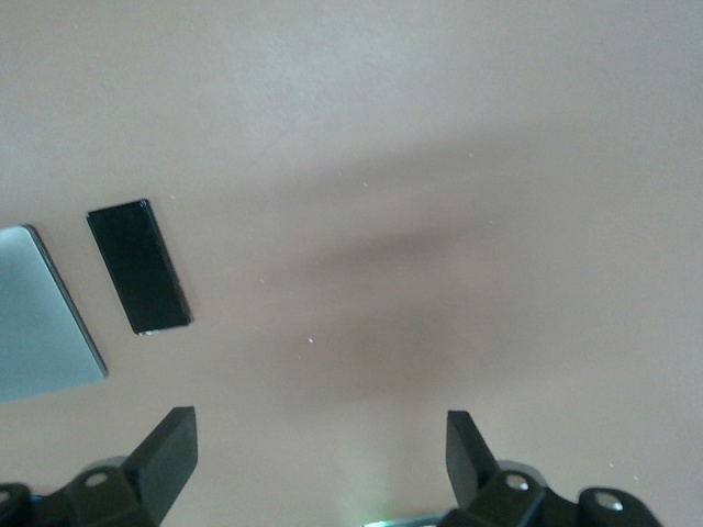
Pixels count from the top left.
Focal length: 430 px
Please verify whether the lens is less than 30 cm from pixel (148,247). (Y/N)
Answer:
N.
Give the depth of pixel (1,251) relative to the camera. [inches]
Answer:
The depth is 19.3 in.
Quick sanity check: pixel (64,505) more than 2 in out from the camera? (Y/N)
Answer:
Y.
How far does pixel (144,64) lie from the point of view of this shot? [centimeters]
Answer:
Somewhere near 42.8 cm.
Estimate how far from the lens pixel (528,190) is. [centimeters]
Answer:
Around 47.1 cm.
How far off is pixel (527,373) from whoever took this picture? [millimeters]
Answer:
Roughly 551 mm.
